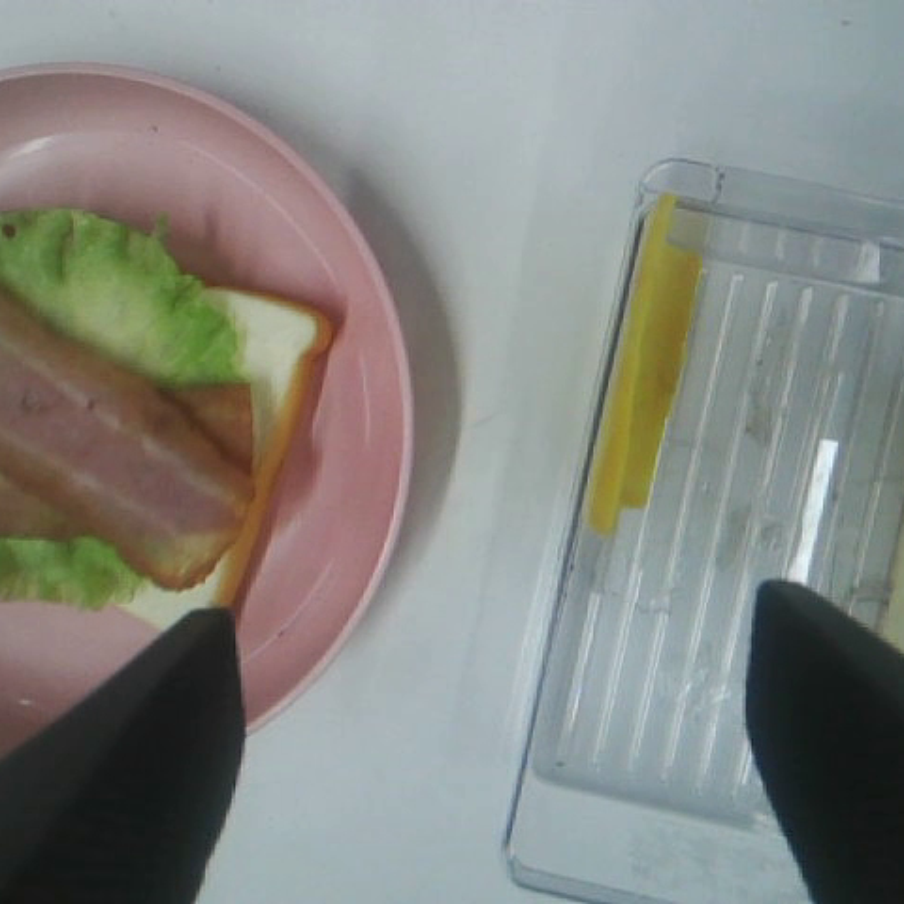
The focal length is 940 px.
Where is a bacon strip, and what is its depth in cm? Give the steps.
Location: (81, 432)
Edge pixels: (2, 469), (84, 347)
Apparent size = √((84 - 2)² + (469 - 347)²) = 147 px
Actual size ≈ 4.3 cm
Distance from the camera = focal length × actual size / apparent size = 940 × 4.3 / 147 = 27.5 cm
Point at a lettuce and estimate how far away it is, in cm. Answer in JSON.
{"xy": [102, 281], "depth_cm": 27.9}
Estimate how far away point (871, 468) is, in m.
0.296
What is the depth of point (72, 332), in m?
0.282
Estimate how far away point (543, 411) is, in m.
0.301
